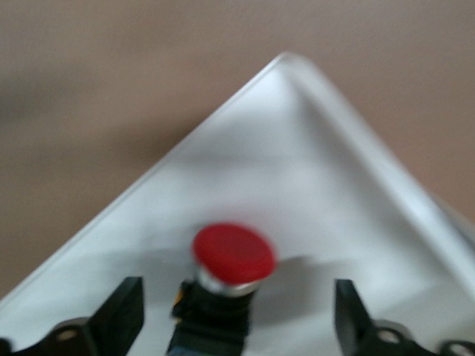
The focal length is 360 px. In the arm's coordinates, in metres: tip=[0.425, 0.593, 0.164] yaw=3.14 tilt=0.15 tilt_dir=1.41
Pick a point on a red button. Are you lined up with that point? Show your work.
Red button: pixel (234, 257)
Going straight down, the gripper lands at: (253, 206)
Gap right in the picture ≈ -0.008 m
Gap up in the picture ≈ -0.005 m
Picture right, in the arm's axes = (cos(yaw), sin(yaw)) = (cos(3.14), sin(3.14)) = (-1.000, 0.002)
Picture up, in the arm's axes = (-sin(yaw), cos(yaw)) = (-0.002, -1.000)
Move = gap right × picture right + gap up × picture up = -0.008 × (-1.000, 0.002) + (-0.005) × (-0.002, -1.000) = (0.008, 0.005) m
Target = tip + move = (0.425, 0.593) + (0.008, 0.005) = (0.433, 0.598) m
Distance to move = √(0.008² + 0.005²) = 0.009 m
Lined up (within 0.02 m)? 0.009 < 0.02, so yes
